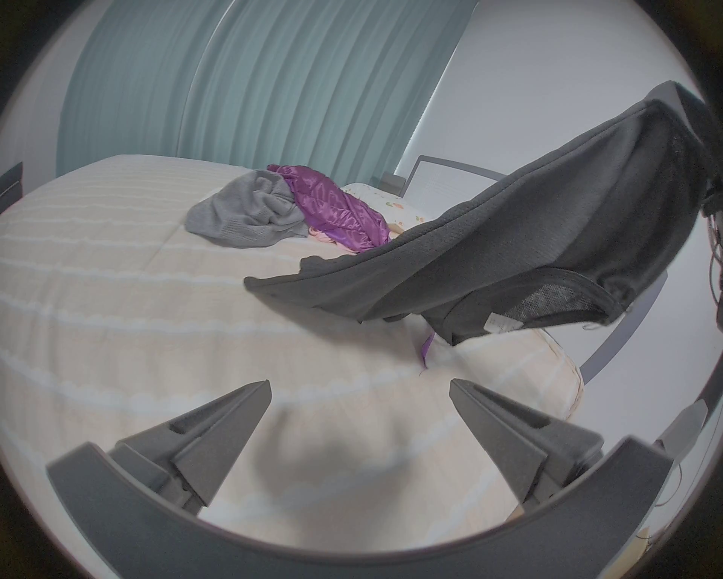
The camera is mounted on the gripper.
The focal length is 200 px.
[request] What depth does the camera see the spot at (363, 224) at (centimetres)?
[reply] Maybe 44.6 cm.
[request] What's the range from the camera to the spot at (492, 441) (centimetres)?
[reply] Roughly 5.3 cm from the viewpoint.
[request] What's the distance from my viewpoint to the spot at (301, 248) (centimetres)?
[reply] Close to 36.7 cm.
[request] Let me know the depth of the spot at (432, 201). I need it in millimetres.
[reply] It's roughly 1060 mm from the lens.
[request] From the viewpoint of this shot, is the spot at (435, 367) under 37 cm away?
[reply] Yep.
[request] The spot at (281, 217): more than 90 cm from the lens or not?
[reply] Nope.
